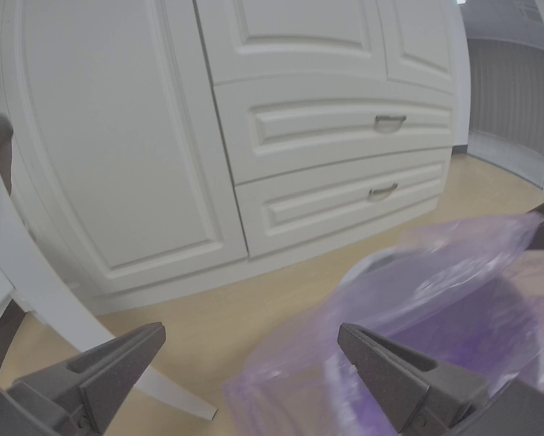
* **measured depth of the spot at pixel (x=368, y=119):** 38.8 cm
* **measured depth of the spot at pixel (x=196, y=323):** 38.5 cm
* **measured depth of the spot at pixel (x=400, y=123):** 41.8 cm
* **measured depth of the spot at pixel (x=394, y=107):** 39.5 cm
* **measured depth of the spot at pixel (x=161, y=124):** 27.0 cm
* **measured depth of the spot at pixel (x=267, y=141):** 34.4 cm
